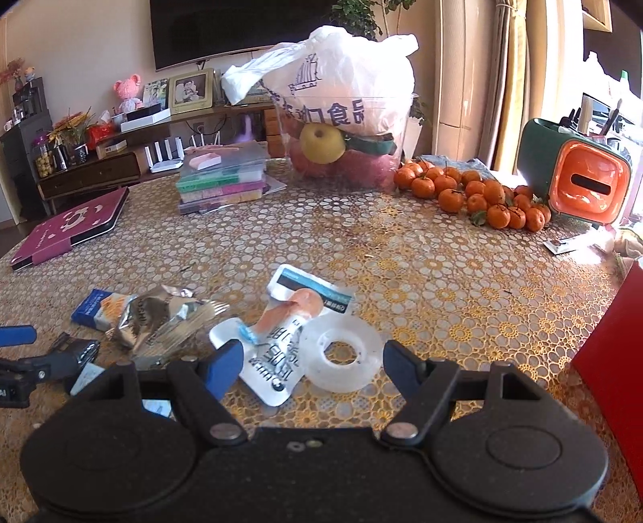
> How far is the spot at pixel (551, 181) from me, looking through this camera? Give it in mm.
324
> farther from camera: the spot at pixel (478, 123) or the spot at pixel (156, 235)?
spot at pixel (478, 123)
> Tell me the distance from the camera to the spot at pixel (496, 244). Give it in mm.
318
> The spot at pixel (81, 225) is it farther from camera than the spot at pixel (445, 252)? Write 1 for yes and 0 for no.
1
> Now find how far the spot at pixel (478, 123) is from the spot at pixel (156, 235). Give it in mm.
1508
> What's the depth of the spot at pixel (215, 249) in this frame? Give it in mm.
332
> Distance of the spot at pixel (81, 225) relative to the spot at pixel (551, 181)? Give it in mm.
742
